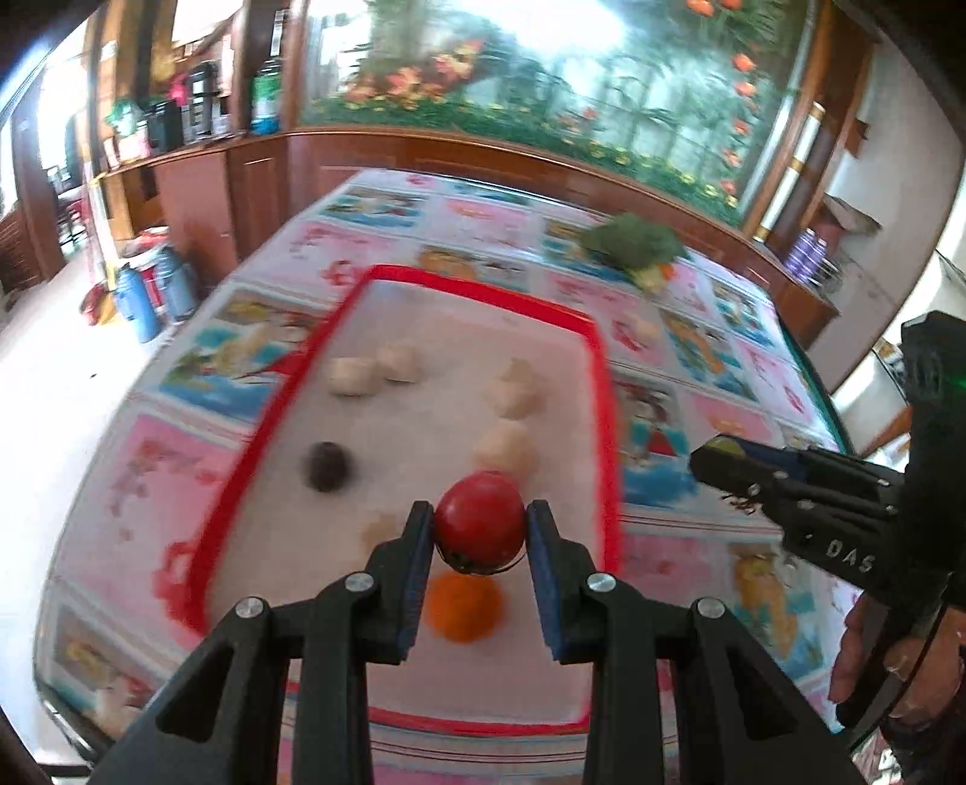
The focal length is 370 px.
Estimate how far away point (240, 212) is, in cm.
102.2
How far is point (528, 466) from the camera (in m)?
0.21
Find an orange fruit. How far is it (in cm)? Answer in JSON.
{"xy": [465, 610], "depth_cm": 14.0}
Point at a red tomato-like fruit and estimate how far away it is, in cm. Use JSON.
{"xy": [480, 523], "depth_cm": 10.8}
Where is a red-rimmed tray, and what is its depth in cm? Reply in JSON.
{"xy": [595, 339], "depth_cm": 28.0}
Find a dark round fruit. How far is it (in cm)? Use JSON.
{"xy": [328, 464], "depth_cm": 18.0}
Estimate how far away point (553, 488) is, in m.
0.22
